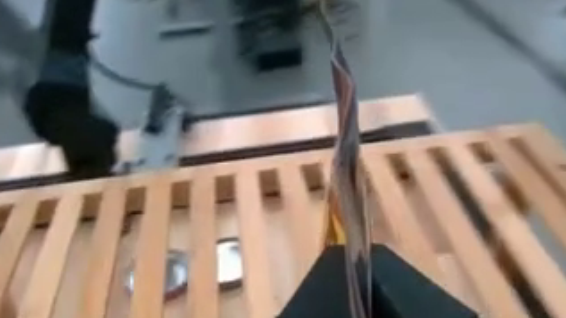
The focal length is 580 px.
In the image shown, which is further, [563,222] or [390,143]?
[390,143]

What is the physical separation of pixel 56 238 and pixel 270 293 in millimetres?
129

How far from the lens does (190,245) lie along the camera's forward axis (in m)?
0.311

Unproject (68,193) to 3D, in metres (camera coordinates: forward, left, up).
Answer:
(0.360, 0.132, -0.022)

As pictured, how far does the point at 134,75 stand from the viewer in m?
2.649

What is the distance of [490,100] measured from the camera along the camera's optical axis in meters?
2.289

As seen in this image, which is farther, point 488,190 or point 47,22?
point 47,22

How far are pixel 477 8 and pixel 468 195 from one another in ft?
10.157

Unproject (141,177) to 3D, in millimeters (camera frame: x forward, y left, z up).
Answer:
(366, 88, -12)

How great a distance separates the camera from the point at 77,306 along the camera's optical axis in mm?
292

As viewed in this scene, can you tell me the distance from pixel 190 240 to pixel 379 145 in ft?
0.460

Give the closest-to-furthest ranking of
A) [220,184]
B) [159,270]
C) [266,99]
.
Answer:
[159,270], [220,184], [266,99]

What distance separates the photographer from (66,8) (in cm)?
52.5

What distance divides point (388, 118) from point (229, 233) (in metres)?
0.459

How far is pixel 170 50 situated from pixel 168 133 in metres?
2.244

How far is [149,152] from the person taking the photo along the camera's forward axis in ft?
2.221

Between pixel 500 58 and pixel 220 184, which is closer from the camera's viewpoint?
pixel 220 184

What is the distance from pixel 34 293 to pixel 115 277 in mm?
48

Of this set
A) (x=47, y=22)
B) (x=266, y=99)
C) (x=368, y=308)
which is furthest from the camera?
(x=266, y=99)

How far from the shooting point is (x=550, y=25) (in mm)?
2903

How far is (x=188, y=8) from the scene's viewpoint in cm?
336.3

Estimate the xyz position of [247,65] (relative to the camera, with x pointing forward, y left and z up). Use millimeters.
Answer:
(2685, 162, 429)

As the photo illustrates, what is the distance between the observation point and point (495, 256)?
30.2 cm
